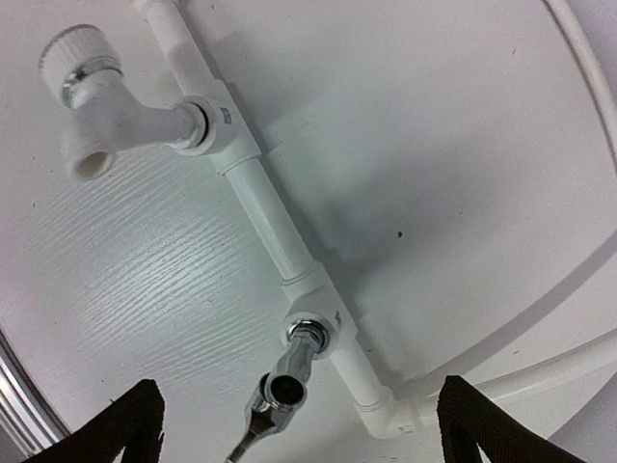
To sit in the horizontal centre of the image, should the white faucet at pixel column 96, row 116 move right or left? right
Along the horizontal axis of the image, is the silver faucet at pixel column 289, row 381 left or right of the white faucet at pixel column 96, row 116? right
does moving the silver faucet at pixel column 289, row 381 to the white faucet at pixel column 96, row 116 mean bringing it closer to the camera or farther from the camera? closer
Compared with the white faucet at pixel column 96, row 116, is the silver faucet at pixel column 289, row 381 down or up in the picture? down
